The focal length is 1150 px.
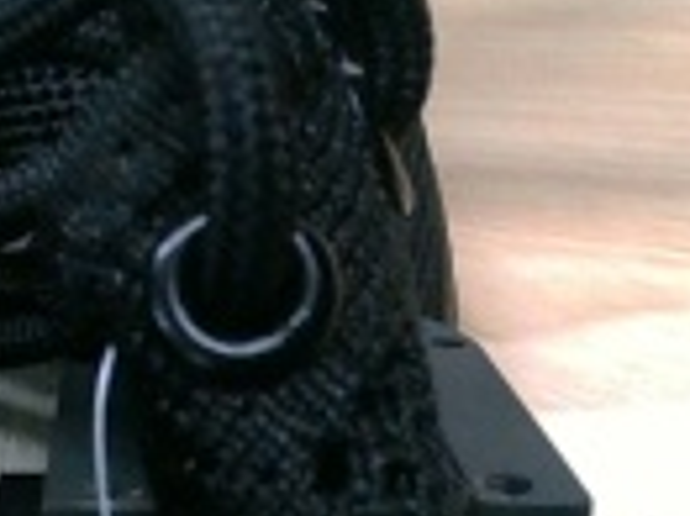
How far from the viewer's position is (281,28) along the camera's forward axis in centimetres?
8.0

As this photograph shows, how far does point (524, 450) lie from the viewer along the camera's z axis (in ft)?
0.28

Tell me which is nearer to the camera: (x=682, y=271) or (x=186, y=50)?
(x=186, y=50)

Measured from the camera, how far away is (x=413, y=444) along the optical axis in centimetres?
7.6

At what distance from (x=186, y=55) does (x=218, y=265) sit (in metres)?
0.01

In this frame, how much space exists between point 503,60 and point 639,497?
79 mm

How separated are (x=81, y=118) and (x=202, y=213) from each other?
0.01 meters

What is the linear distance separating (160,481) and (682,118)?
0.13 m

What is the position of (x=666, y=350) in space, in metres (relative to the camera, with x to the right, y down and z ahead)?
(0.042, 0.013, 0.161)

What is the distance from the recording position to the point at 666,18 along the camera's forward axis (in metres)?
0.19

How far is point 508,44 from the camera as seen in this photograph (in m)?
0.20

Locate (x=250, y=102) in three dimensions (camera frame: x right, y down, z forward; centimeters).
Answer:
(-0.6, -1.0, 7.2)

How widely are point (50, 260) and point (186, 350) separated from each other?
14 mm

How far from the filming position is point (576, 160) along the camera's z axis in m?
0.18

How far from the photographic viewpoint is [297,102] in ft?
0.26

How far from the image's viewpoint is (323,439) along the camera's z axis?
0.07 m

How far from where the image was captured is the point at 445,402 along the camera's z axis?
0.304 feet

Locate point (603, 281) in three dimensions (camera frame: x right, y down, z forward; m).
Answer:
(0.035, 0.004, 0.169)

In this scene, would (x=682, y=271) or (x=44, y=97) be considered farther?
(x=682, y=271)

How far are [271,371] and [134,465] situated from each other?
11mm

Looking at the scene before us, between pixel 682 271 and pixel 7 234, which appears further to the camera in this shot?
pixel 682 271
